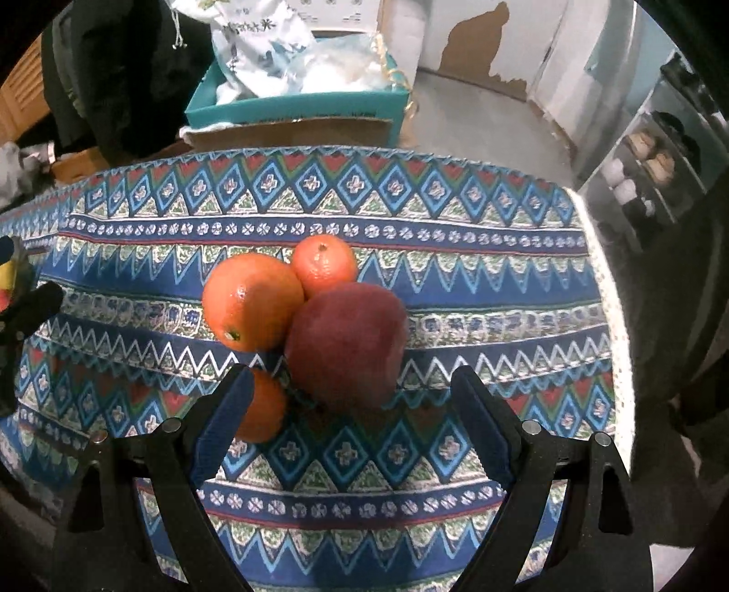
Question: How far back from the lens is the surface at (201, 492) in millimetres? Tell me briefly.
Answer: That's 135 mm.

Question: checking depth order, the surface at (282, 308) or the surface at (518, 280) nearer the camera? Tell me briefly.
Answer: Going with the surface at (282, 308).

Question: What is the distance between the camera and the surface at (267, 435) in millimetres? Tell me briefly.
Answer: Close to 137 mm.

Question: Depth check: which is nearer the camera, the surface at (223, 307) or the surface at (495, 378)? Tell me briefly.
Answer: Should be the surface at (223, 307).

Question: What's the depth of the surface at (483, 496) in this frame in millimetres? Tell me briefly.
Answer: The depth is 145 mm.

